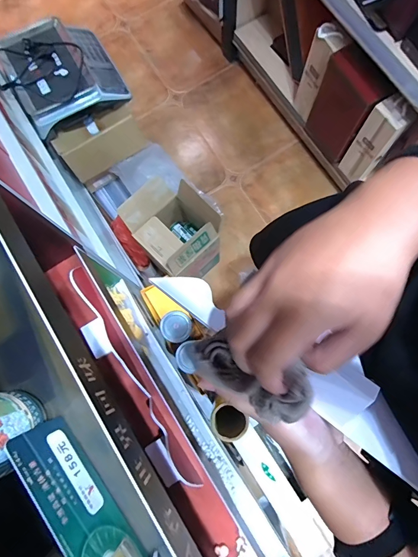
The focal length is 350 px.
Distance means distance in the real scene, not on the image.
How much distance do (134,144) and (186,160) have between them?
10.16 inches

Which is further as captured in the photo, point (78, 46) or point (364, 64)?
point (78, 46)

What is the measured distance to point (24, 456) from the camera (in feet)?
0.926

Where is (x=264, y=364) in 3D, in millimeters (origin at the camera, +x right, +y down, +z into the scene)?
(39, 60, 239)

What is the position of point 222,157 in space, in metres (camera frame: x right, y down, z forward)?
(0.067, -0.568, 1.643)

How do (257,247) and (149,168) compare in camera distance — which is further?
(149,168)

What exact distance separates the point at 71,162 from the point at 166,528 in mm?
1468

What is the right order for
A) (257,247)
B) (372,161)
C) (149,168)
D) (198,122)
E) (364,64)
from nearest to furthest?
(257,247)
(364,64)
(372,161)
(149,168)
(198,122)

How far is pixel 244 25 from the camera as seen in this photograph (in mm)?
1573

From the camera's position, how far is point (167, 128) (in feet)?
5.371

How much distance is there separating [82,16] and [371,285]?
2.319 meters

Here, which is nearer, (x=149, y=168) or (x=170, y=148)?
(x=149, y=168)

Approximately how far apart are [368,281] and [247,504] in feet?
2.945

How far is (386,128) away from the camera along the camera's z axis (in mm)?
1059

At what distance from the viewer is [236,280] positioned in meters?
1.511

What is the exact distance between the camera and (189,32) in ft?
6.062

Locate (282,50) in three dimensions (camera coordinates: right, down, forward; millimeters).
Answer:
(314, -976, 1497)

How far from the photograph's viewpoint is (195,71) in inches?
67.47

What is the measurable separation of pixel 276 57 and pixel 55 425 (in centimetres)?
166.7

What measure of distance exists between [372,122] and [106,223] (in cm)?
106.1

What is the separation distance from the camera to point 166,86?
174.5cm

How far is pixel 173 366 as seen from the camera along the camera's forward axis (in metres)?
1.004

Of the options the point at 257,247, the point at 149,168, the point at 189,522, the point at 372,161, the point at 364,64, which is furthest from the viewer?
the point at 149,168
